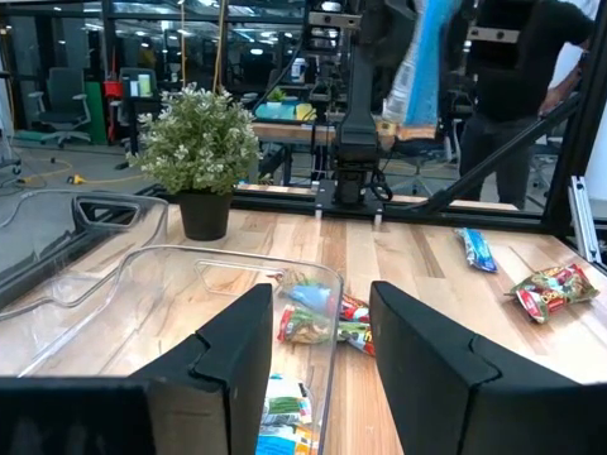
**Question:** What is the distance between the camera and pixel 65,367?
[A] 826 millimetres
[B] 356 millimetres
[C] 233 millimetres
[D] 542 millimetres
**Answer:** B

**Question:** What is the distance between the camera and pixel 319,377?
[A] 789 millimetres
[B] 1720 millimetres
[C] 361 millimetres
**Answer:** C

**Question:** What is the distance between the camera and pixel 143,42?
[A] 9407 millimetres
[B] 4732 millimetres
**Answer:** B

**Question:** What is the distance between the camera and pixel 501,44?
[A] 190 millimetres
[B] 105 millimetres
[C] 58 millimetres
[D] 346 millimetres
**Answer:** D

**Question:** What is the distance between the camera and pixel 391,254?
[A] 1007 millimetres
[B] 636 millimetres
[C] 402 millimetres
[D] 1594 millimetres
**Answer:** B

